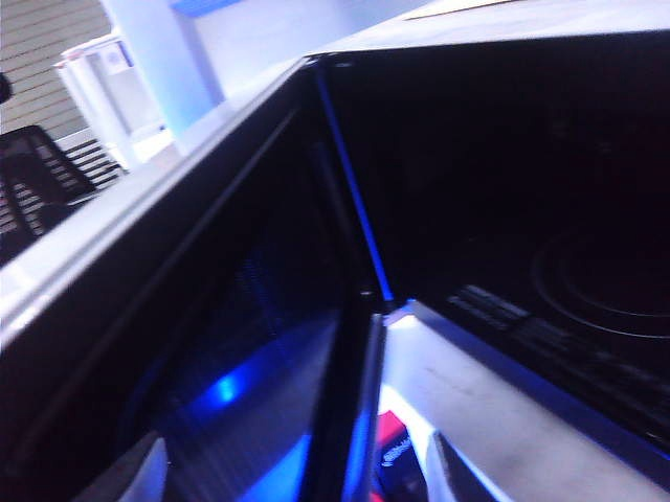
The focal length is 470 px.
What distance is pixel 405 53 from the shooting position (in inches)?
9.70

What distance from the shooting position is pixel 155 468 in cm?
8.6

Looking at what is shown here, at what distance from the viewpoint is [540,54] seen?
0.183 meters

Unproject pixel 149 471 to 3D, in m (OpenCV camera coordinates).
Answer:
(-0.033, 0.038, 0.083)

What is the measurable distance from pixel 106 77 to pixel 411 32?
107.4 centimetres

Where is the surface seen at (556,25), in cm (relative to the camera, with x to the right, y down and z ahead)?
(8.3, -8.7, 18.5)

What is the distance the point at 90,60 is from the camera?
1.095 m

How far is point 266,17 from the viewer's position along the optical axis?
0.489 m

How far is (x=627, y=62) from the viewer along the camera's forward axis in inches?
6.19

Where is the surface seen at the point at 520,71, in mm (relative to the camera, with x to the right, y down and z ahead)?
(73, -72, 194)

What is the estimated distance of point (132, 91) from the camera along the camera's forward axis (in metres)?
1.158

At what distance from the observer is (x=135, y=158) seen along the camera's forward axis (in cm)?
120.8

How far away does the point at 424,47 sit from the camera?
0.763ft
